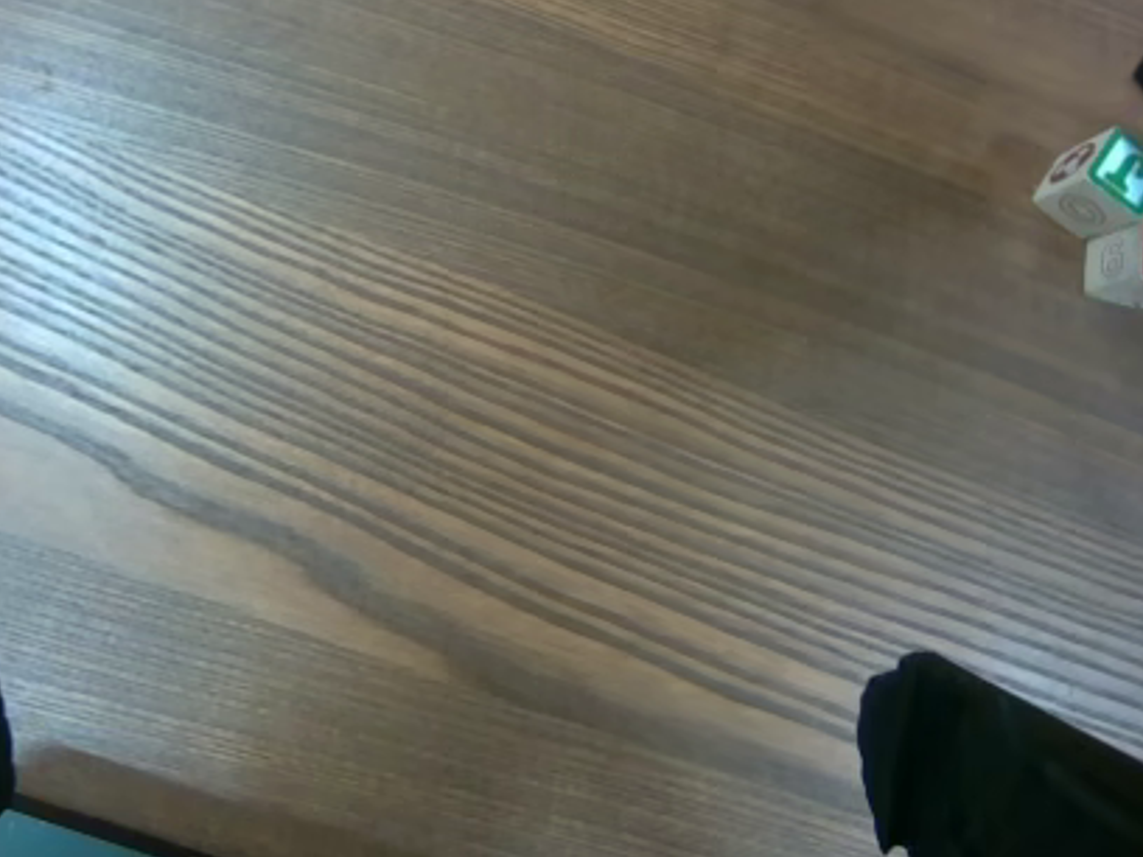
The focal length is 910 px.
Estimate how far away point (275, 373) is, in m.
0.344
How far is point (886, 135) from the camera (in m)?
0.391
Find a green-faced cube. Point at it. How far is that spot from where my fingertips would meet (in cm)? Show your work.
Where the fingertips would meet: at (443, 704), depth ≈ 9.5 cm
Green-faced cube: at (1099, 194), depth ≈ 37.0 cm
Ahead = object depth - fingertip depth = 37.0 - 9.5 = 27.5 cm
Right of the fingertips ≈ 26.7 cm
Down from the fingertips ≈ -11.1 cm
Distance = √(ahead² + right² + down²) = √(27.5² + 26.7² + (-11.1)²) = 39.9 cm
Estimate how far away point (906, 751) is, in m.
0.092
